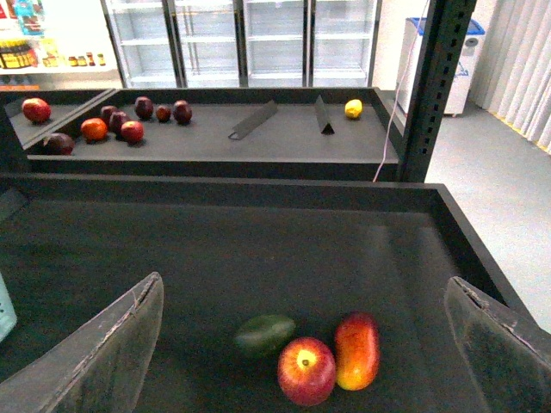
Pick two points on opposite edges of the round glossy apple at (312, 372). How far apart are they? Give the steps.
Actual span: about 7.6 cm
Opposite edges: (277, 372), (335, 372)
Span in the image = 335 - 277 = 58 px
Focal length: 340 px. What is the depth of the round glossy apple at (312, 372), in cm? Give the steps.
Depth = focal length * actual span / span in the image = 340 * 7.6 / 58 = 44.6 cm
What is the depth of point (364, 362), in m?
0.464
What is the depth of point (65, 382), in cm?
6.1
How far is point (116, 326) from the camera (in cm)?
7.5
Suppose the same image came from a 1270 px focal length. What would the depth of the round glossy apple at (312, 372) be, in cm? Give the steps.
Depth = focal length * actual span / span in the image = 1270 * 7.6 / 58 = 166.4 cm
